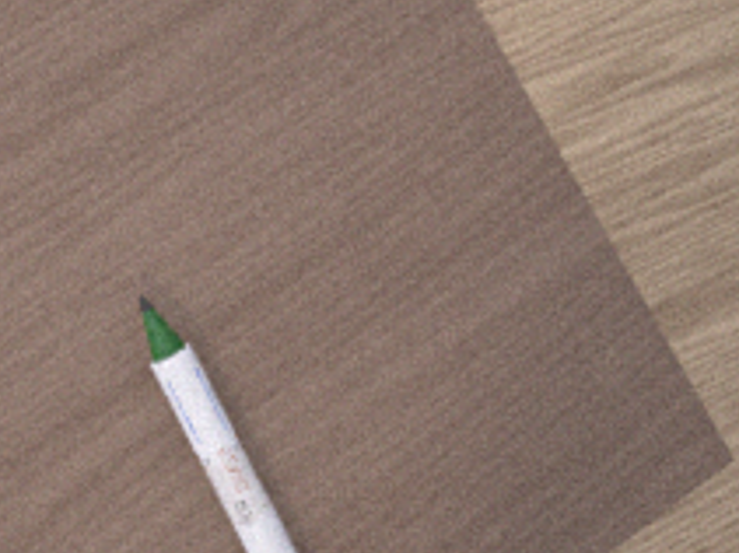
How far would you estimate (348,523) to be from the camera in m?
0.37

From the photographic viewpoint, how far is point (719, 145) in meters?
0.42

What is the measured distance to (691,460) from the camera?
420 millimetres

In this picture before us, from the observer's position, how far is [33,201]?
12.57 inches

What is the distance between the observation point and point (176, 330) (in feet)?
1.12

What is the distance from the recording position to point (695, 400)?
419 millimetres
